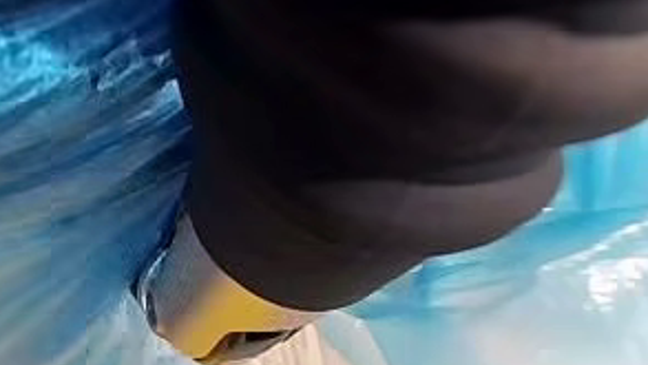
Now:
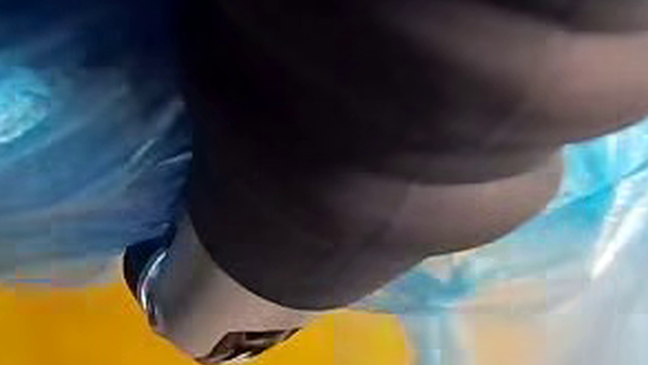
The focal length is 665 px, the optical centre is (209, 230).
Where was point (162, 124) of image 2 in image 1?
moved
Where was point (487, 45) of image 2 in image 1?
on the gripper
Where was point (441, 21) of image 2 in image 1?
on the gripper
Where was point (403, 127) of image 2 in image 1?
on the gripper
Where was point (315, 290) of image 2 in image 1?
on the gripper
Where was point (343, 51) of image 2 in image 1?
on the gripper
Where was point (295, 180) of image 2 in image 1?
on the gripper
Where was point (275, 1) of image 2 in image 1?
on the gripper
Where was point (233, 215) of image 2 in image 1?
on the gripper
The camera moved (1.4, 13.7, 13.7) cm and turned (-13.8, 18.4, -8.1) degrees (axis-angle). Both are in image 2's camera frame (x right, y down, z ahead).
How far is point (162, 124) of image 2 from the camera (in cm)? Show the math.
Same point in image 1: it moved, so can't triangulate
Depth by eye ≈ 9.2 cm
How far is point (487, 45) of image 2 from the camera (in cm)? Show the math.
Same point in image 1: it moves with the camera, so can't triangulate
Depth by eye ≈ 6.7 cm
